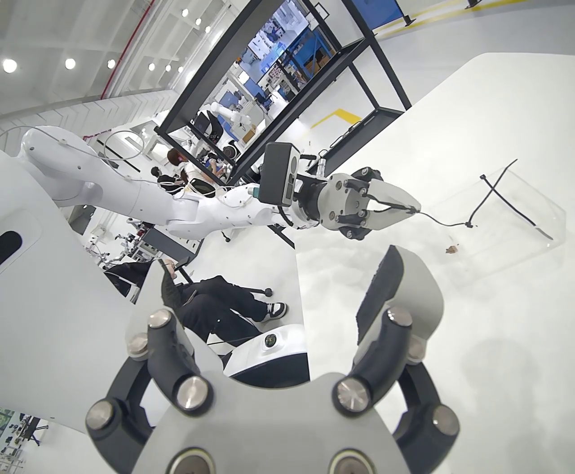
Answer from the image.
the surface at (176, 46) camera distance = 172.2 inches
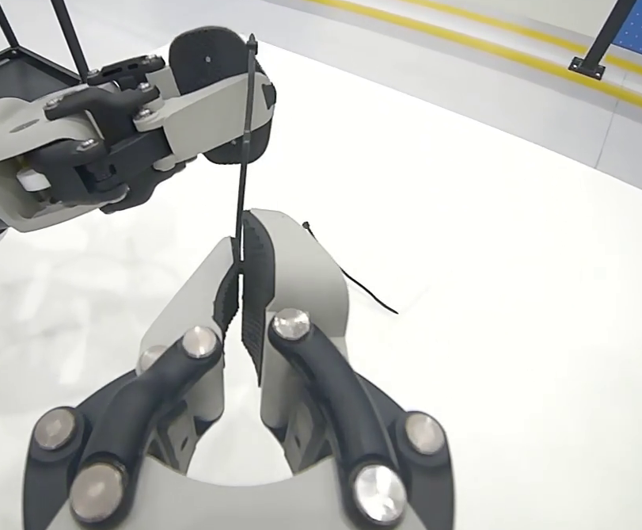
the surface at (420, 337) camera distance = 11.9 inches
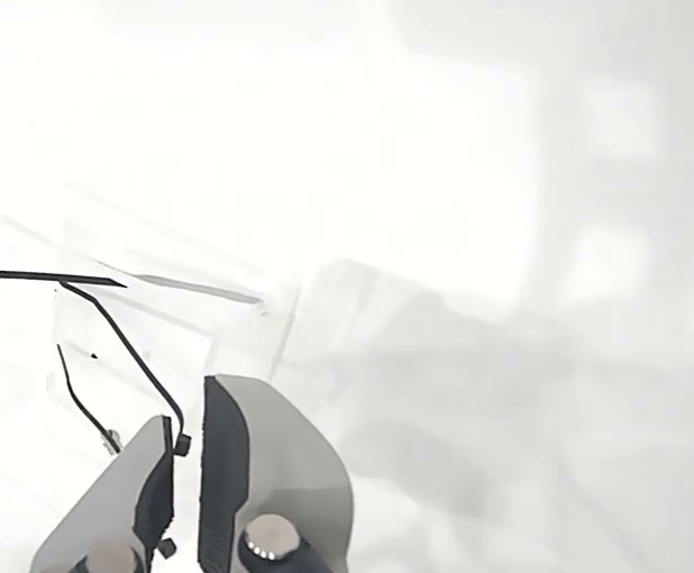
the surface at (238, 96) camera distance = 6.0 inches
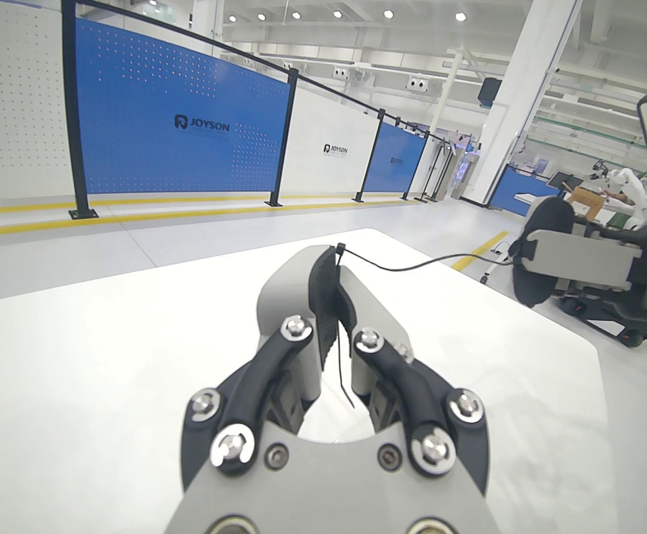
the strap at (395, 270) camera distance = 23.0 inches
